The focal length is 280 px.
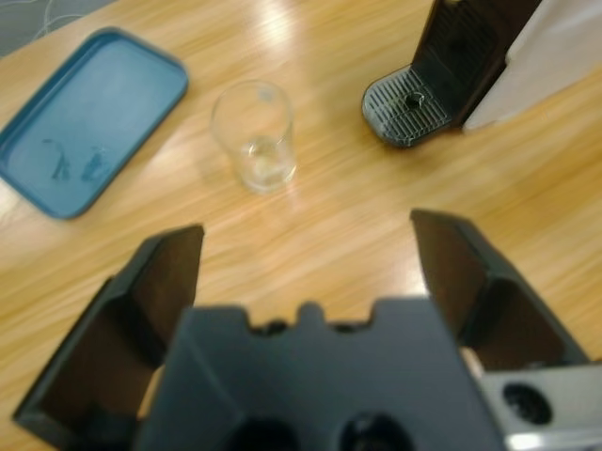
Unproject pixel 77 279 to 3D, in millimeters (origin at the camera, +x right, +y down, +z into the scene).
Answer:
(-249, 39, 301)

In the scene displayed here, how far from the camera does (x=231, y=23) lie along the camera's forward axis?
369 mm

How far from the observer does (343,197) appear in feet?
1.015

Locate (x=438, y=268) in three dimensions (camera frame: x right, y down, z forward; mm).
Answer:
(47, 9, 100)

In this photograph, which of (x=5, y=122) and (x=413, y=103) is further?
(x=5, y=122)

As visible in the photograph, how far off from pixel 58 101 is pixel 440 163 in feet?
1.578

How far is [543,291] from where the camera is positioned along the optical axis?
277mm

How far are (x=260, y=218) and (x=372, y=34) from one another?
0.280 m

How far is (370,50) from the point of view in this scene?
1.150 feet

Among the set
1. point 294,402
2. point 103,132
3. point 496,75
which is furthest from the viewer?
point 103,132

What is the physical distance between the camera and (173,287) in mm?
95

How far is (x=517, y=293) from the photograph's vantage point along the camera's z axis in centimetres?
7.0

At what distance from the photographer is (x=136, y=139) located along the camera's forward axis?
1.083 ft

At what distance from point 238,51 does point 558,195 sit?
16.33 inches

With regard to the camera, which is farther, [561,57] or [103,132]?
[103,132]

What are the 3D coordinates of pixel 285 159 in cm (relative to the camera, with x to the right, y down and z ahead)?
(-2.1, -8.2, 27.1)

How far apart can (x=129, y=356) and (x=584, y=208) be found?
1.363ft

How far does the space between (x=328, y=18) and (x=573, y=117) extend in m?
0.323

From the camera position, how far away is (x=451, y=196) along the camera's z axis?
0.998 feet

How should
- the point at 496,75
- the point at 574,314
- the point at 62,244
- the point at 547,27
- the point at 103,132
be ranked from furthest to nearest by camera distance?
the point at 103,132 > the point at 62,244 > the point at 574,314 > the point at 496,75 > the point at 547,27

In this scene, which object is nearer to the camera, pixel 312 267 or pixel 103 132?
pixel 312 267

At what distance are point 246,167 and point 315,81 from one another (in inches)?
6.48

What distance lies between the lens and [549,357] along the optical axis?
0.200ft
